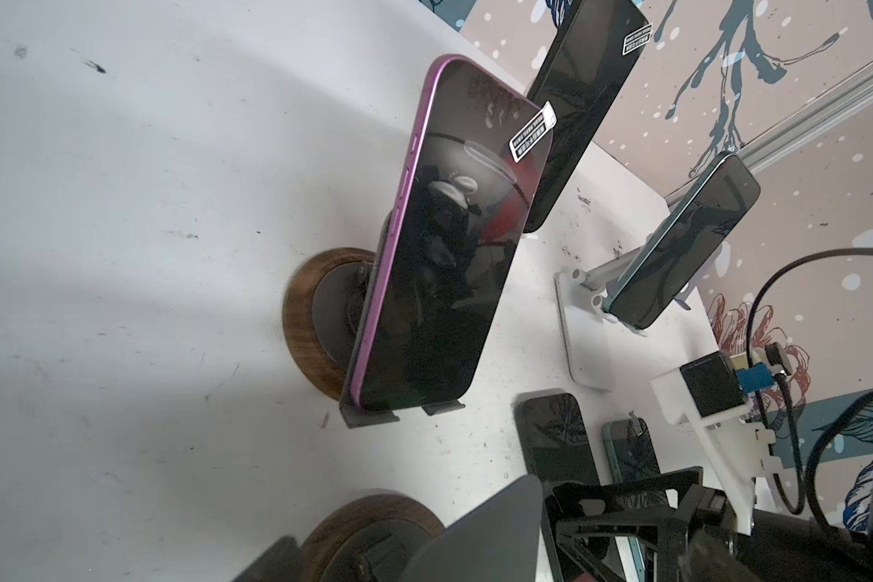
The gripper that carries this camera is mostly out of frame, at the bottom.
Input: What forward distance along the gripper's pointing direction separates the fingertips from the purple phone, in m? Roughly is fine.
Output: 0.11 m
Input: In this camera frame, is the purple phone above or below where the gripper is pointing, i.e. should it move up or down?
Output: up
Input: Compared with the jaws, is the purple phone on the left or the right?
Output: left
